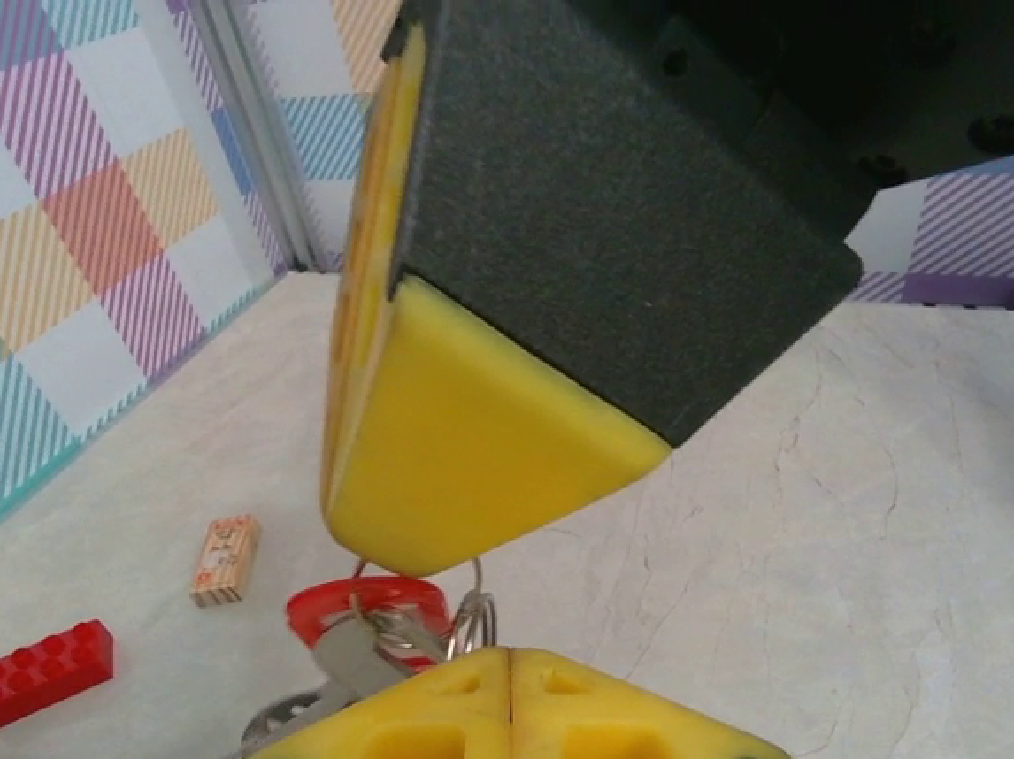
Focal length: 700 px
Query: If a detector's box for the red block at 64,664 landed squarely on the small wooden block at 222,575, is the box displaced to the left or right of where it belongs? Format: JSON
Result: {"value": "right"}
Query: To grab the small wooden block at 222,575 from the side while staying clear of the red block at 64,664, approach from its right or left side, camera's view? Format: JSON
Result: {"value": "right"}
